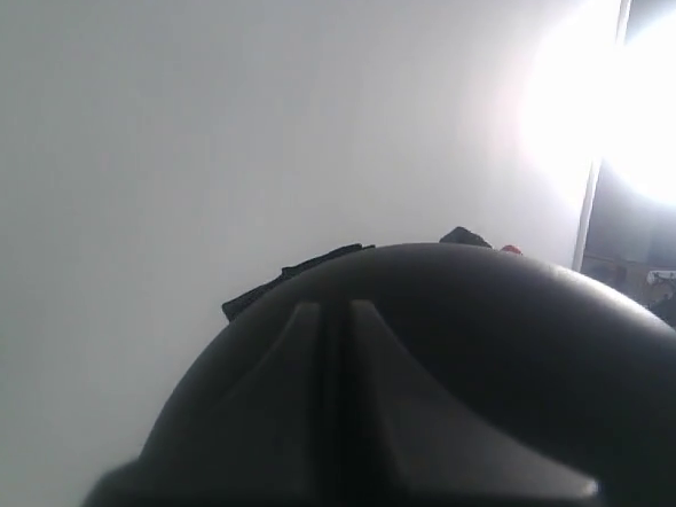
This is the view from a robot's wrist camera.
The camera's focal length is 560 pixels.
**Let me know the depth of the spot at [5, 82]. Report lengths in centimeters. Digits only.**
41

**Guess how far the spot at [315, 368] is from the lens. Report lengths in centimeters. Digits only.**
9

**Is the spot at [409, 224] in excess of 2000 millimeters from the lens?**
No.

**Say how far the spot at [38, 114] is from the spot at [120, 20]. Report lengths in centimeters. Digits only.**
10

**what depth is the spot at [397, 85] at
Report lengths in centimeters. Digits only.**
72

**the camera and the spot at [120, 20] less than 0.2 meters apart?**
No.

